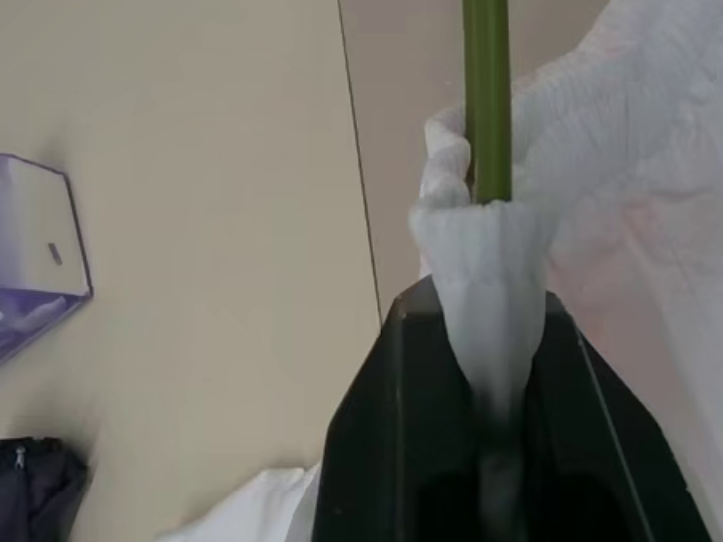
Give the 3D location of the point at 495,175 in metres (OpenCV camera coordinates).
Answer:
(0.014, -0.010, 0.065)

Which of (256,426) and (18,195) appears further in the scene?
(18,195)

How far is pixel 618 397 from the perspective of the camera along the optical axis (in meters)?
0.061

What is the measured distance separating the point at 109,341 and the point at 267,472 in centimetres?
13.8

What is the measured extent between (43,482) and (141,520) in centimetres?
5.1

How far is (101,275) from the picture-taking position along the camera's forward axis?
365mm

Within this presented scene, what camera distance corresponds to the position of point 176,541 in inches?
11.49

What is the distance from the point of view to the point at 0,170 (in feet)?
1.177

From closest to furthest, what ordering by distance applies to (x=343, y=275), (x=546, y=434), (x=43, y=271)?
(x=546, y=434) < (x=343, y=275) < (x=43, y=271)

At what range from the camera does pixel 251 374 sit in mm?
289

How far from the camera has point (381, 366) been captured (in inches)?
2.62

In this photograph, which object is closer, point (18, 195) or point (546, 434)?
point (546, 434)

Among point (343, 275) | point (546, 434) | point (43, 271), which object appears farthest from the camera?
point (43, 271)

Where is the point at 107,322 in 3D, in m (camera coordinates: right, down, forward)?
(-0.139, 0.028, 0.355)

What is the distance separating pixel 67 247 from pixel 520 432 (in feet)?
1.159

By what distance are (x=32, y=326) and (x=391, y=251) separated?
0.227 metres

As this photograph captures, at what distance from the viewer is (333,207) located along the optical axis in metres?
0.283

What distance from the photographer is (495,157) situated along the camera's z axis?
2.58 inches

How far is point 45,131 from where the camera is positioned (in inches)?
16.49

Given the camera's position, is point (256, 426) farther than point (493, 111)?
Yes

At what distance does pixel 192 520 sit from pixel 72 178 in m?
0.221

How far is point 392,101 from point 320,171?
0.046m

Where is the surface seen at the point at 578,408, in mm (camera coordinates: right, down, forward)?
(21, 13, 60)
